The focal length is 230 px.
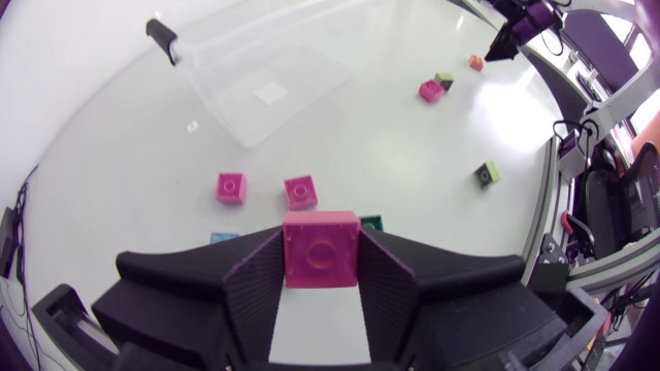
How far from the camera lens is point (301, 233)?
89mm

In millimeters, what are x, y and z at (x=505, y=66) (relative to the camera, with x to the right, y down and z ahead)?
(531, -291, 465)

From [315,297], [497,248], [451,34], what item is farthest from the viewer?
[451,34]

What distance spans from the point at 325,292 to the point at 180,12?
0.702 meters

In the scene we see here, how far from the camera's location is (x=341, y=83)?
36.5 cm

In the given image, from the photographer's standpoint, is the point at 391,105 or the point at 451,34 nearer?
the point at 391,105

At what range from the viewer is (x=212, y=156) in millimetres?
294

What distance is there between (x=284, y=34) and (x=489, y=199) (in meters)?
0.438

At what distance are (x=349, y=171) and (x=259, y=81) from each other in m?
0.215

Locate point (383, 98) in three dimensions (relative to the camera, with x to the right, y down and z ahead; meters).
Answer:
(0.101, -0.112, 0.354)

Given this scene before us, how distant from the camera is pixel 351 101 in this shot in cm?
34.7

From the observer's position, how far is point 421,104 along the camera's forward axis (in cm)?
35.3

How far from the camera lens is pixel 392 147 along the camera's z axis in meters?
0.309

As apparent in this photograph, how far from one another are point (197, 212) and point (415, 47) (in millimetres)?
518

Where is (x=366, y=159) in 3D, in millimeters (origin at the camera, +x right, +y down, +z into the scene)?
(60, -12, 299)

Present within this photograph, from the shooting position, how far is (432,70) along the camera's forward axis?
15.88 inches

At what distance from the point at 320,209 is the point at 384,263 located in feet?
0.668

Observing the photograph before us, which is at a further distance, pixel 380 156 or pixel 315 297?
pixel 380 156

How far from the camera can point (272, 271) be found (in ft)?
0.247

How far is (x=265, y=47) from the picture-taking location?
1.176 feet

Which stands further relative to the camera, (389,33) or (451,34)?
(451,34)

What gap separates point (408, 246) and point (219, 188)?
0.237m

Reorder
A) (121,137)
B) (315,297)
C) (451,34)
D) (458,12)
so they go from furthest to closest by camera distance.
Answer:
(458,12) → (451,34) → (121,137) → (315,297)
